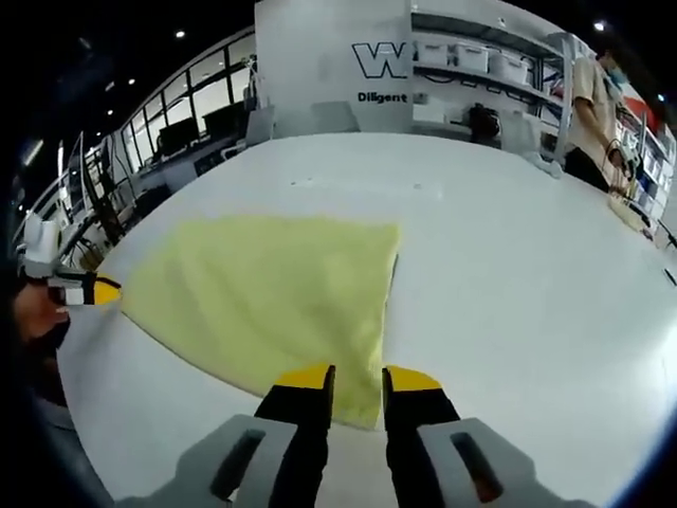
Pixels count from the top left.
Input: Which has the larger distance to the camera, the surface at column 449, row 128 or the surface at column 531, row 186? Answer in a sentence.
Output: The surface at column 449, row 128 sits farther back.
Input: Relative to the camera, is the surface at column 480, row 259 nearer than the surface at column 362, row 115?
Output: Yes
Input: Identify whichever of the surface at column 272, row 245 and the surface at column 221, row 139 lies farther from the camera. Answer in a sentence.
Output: The surface at column 221, row 139 lies farther out.
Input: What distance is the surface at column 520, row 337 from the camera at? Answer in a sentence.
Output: I'd say 0.143 meters.
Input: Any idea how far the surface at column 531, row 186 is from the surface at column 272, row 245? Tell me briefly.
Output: Around 0.579 meters.
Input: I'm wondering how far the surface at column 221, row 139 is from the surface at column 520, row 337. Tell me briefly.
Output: Somewhere around 2.561 meters.
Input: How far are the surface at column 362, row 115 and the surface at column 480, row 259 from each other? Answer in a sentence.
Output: That's roughly 2.513 meters.
